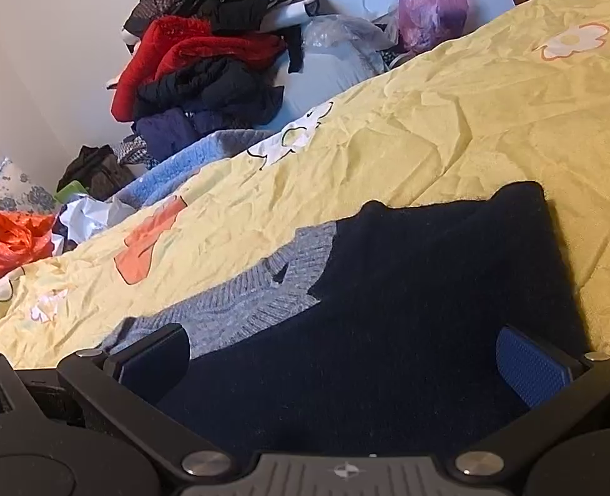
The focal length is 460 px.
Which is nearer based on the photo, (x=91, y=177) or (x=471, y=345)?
(x=471, y=345)

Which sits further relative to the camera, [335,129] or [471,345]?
[335,129]

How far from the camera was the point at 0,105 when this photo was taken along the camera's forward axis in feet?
7.46

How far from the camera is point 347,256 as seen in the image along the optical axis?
0.777 ft

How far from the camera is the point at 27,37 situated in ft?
7.29

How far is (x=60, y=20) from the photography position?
7.033 feet

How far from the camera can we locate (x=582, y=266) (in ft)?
0.47

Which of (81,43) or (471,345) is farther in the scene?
(81,43)

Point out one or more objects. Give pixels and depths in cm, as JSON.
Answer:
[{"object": "navy sweater", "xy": [400, 311], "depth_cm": 17.8}, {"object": "purple plastic bag", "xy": [429, 2], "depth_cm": 154.9}]

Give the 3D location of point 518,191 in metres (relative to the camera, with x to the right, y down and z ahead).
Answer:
(0.092, -0.024, 0.185)

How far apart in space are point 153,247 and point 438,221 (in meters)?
0.30

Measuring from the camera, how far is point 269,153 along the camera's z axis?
1.552 feet

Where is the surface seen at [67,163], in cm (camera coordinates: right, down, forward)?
(-149.4, -49.8, 260.2)

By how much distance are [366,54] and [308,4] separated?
32.1 cm

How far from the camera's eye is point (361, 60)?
1575mm

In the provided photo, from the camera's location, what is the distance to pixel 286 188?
1.197 ft

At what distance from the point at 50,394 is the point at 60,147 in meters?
2.99
